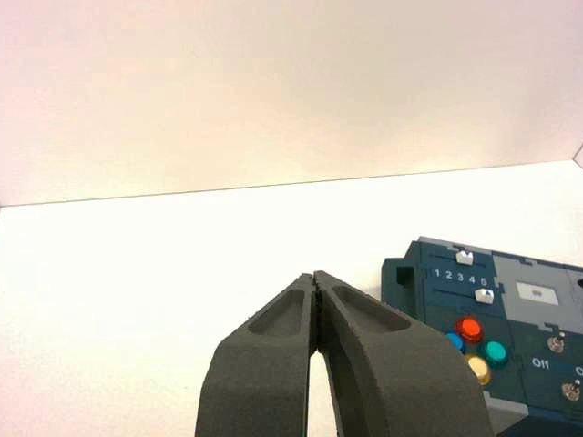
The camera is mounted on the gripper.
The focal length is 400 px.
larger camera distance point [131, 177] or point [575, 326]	point [131, 177]
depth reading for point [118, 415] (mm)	419
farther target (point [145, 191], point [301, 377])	point [145, 191]
